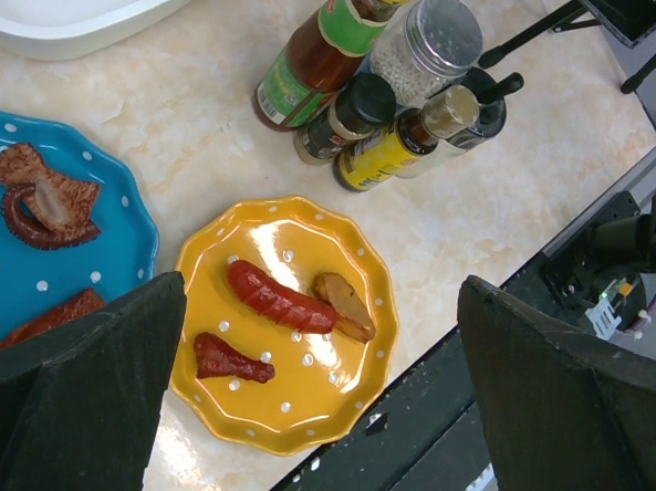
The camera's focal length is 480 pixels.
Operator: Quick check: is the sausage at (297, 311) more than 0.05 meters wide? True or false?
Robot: False.
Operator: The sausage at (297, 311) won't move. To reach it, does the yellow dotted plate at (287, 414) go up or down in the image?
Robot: up
